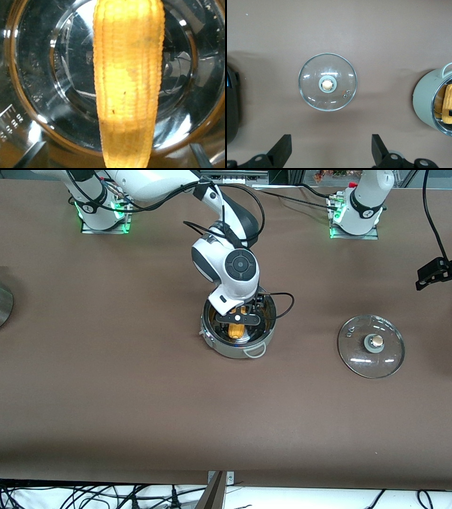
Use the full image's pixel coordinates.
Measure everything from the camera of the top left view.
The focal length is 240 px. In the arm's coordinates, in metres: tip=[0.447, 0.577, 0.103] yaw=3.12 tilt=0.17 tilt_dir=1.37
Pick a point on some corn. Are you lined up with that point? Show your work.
Corn: at (127, 105)
Going straight down, the gripper lands at: (121, 139)
Gap right in the image ≈ 0.004 m
Gap up in the image ≈ 0.028 m
Image right, in the arm's axes = (cos(yaw), sin(yaw)) = (cos(3.12), sin(3.12)) = (-1.000, 0.022)
Image up, in the arm's axes = (-sin(yaw), cos(yaw)) = (-0.022, -1.000)
Move = gap right * image right + gap up * image up = 0.004 * (-1.000, 0.022) + 0.028 * (-0.022, -1.000) = (-0.005, -0.028) m
Target = tip + move = (0.447, 0.577) + (-0.005, -0.028) = (0.442, 0.549) m
Distance to move = sqrt((-0.005)^2 + (-0.028)^2) = 0.028 m
Lined up (within 0.02 m)? 0.028 >= 0.02, so no
